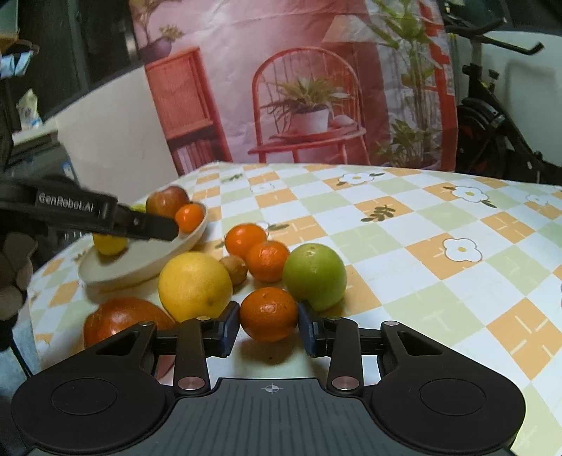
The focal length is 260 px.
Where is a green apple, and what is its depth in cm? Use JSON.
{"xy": [314, 277], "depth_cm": 16.3}
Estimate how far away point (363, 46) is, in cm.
72.8
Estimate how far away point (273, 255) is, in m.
0.211
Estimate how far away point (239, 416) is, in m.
0.047
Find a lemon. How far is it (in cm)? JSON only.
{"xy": [195, 286], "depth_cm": 17.1}
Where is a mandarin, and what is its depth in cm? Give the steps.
Position in the image: (269, 314)
Opposite edges: (268, 287), (268, 342)
Apparent size = 342 - 287 = 55 px
Real size: about 3.0 cm
Depth = focal length * real size / apparent size = 260 * 3.0 / 55 = 14.2 cm
